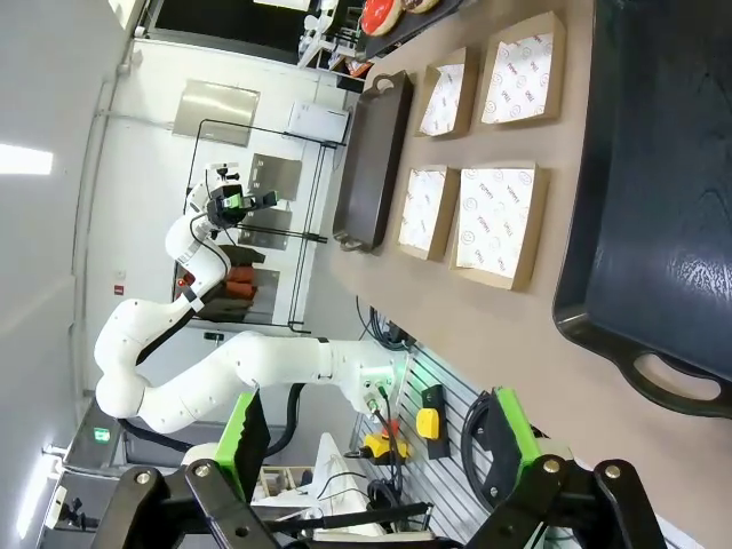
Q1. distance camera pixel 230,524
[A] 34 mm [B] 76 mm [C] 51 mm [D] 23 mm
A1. [B]

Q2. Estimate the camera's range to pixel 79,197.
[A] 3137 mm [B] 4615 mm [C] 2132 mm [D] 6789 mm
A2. [A]

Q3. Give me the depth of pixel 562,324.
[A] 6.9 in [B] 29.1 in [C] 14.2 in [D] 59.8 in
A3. [C]

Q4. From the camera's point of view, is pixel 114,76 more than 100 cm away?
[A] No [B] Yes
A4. [B]

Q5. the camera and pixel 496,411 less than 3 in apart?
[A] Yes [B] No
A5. [B]

